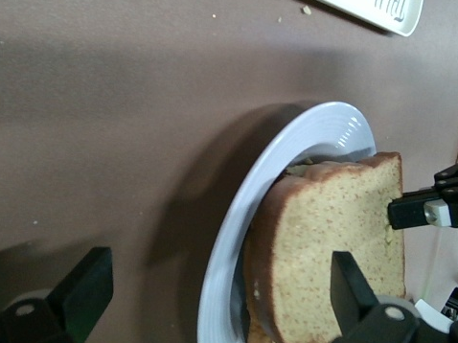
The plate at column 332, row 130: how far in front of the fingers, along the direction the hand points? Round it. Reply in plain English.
In the pointing direction, the distance still to close between the jaws and the plate at column 332, row 130 is 0.10 m.
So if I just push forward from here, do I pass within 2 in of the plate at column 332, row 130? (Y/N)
N
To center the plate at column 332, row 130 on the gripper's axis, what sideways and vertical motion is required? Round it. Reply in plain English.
In the end effector's frame, pointing the fingers straight at the plate at column 332, row 130 calls for a shift of 0.07 m right and 0.05 m up.
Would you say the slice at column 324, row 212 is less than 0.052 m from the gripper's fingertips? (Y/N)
N
